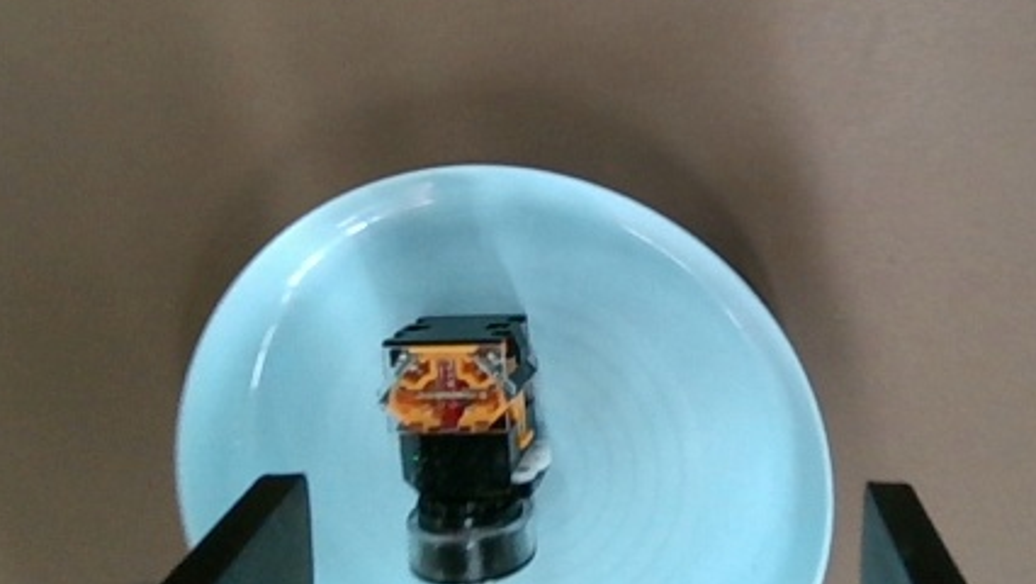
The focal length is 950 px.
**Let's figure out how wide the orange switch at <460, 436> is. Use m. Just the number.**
0.038

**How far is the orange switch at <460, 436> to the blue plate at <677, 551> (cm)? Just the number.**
7.7

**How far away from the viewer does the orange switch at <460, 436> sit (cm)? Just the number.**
24.1

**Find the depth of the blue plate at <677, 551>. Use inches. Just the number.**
10.7

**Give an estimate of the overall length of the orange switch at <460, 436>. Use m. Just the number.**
0.068

